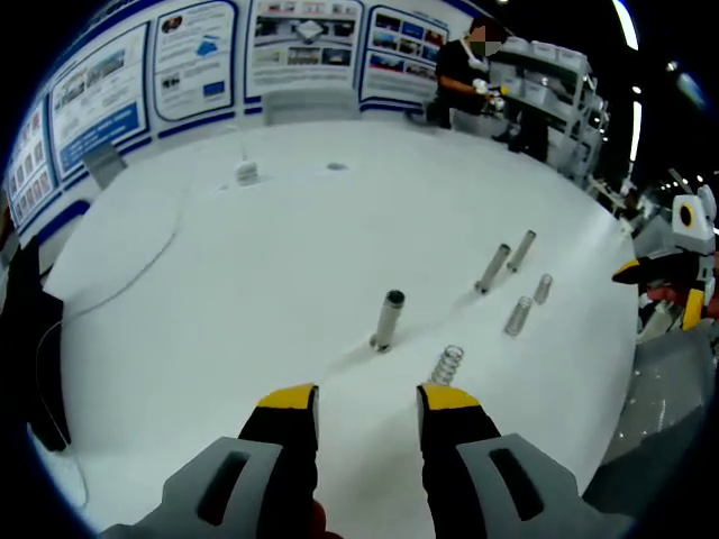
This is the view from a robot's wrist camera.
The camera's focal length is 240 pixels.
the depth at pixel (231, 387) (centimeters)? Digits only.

13.6

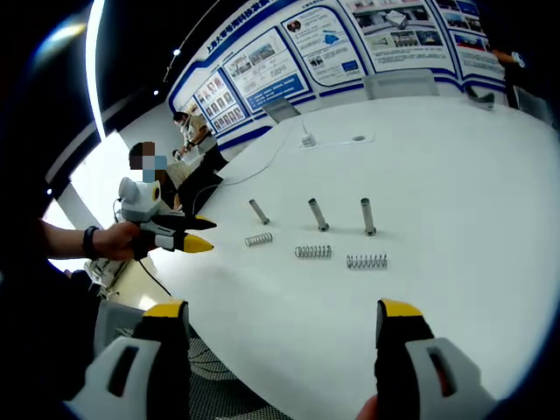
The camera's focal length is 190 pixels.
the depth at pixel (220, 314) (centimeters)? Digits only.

24.5

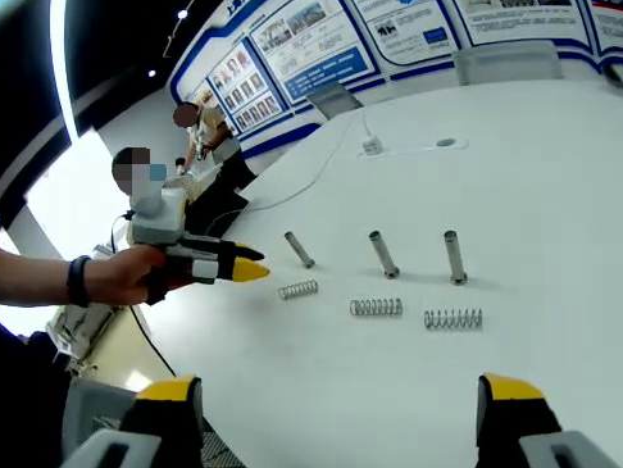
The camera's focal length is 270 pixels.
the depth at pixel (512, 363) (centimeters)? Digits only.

14.1

